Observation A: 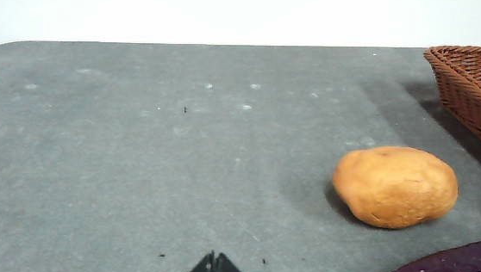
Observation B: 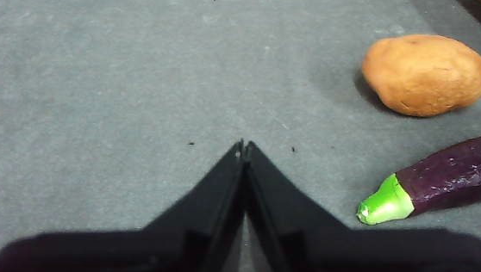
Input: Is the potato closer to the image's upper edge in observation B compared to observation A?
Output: yes
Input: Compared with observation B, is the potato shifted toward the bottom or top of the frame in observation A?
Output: bottom
